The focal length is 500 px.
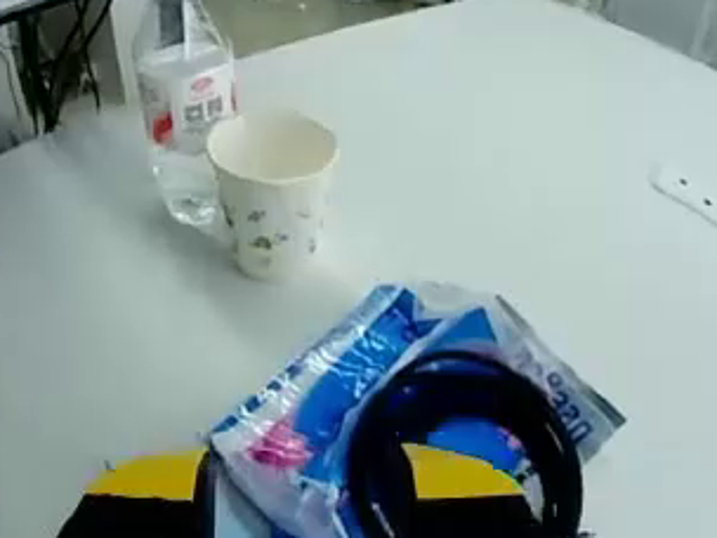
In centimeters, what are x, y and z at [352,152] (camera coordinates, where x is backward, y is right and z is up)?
(-40.3, -0.4, 9.6)

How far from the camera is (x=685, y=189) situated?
0.409 meters

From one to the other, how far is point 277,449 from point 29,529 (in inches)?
4.91

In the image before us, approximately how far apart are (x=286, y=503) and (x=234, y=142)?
197 millimetres

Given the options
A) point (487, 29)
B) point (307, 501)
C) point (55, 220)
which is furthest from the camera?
point (487, 29)

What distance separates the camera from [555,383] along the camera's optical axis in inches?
8.86

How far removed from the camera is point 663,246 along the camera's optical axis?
1.131 ft

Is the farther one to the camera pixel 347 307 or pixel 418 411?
pixel 347 307

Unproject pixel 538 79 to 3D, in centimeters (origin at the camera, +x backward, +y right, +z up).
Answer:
(-56.0, 23.0, 22.8)

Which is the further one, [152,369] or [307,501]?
[152,369]

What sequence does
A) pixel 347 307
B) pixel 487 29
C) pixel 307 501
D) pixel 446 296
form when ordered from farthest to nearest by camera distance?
pixel 487 29
pixel 347 307
pixel 446 296
pixel 307 501

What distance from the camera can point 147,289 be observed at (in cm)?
28.0

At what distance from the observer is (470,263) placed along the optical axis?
31.8cm

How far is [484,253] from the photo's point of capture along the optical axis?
32.5 cm

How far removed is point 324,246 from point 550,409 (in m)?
0.173

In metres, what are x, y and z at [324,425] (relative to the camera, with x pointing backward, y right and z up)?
(-0.212, -0.014, -0.069)

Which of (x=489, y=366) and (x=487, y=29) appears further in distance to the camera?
(x=487, y=29)

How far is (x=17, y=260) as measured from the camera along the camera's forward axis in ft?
0.937

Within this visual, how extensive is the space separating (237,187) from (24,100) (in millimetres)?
1538

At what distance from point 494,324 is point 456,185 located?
0.178 m

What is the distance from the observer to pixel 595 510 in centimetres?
20.1

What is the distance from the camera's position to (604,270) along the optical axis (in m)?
0.322

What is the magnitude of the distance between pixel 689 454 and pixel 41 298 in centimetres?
39.6
